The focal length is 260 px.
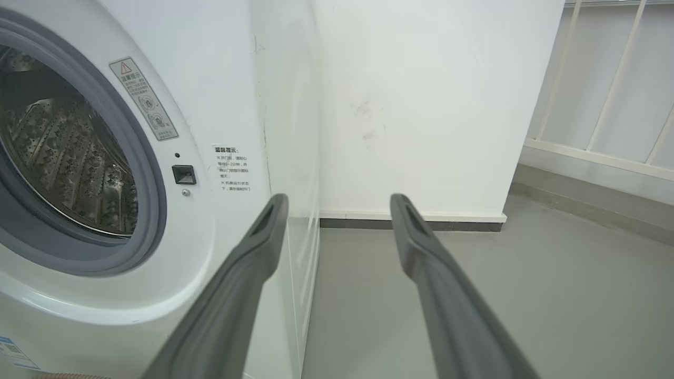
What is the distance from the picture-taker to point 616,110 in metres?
1.07

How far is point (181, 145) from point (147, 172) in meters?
0.06

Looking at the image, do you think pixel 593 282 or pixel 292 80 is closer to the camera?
pixel 292 80

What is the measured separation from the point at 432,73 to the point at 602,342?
32.32 inches

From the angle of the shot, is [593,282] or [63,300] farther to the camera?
[593,282]

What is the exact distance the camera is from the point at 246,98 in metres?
0.23

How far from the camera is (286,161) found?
342 mm

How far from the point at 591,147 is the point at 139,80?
165.2 cm

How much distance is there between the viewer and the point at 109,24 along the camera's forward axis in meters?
0.22

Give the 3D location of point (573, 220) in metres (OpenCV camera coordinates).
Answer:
(0.999, 0.142, 1.058)

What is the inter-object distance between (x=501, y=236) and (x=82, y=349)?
1.21 metres

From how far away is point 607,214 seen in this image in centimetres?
101.1

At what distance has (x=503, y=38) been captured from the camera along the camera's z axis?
71.5 centimetres

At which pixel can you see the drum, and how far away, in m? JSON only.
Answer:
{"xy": [63, 157], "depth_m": 0.553}

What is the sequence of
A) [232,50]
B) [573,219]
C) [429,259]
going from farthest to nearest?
[573,219]
[232,50]
[429,259]

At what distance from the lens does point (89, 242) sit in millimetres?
417

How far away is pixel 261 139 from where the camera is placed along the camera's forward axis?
9.69 inches

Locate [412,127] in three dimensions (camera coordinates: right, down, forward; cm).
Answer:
(24.9, -19.2, 84.5)
